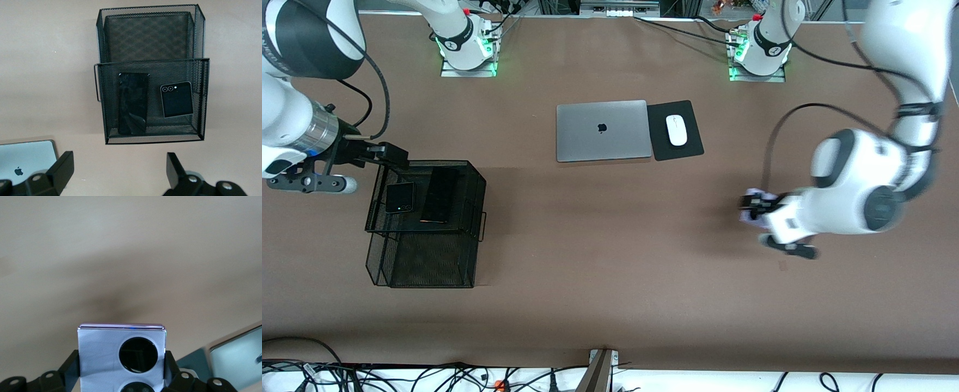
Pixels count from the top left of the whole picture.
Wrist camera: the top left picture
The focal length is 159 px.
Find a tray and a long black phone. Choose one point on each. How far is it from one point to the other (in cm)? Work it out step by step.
Tray: pixel (151, 73), depth ≈ 37.5 cm
Long black phone: pixel (133, 103), depth ≈ 38.2 cm
Offset across the image ≈ 8.3 cm
Depth offset = 38.2 - 37.5 = 0.7 cm
Total distance = sqrt(offset across the image^2 + depth offset^2) = sqrt(8.3^2 + 0.7^2) = 8.3 cm
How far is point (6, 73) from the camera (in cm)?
50.7
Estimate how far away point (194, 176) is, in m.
0.106
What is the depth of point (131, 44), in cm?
48.4
